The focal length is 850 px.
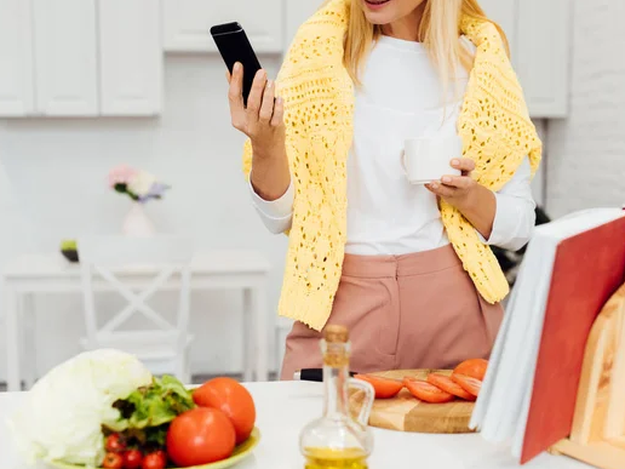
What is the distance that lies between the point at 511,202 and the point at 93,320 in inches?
75.7

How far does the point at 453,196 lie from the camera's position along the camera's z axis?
142 centimetres

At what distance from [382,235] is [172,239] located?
1.62 meters

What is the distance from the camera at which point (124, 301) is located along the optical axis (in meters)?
3.84

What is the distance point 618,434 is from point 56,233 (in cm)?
314

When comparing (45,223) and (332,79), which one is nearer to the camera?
(332,79)

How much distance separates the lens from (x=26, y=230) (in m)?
3.77

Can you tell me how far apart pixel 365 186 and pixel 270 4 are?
2186mm

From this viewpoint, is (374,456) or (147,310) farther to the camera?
(147,310)

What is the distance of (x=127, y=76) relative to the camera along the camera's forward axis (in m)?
3.47

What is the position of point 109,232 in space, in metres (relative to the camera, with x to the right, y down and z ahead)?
(-0.90, -0.01, 3.82)

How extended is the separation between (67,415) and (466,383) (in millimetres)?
531

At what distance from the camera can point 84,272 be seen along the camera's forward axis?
9.96 ft

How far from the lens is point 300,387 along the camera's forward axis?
1.29m

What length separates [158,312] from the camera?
3.90 m

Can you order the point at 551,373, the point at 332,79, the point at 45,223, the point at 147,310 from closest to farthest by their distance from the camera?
the point at 551,373 → the point at 332,79 → the point at 147,310 → the point at 45,223

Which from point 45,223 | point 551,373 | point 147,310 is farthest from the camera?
point 45,223

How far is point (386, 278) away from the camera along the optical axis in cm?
146

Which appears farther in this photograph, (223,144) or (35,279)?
(223,144)

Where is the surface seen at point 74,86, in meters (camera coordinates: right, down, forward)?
(-0.96, -0.59, 3.45)

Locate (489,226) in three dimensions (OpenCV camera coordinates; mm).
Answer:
(317, -15, 1522)

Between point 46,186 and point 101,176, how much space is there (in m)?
0.24

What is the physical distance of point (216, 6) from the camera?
351cm
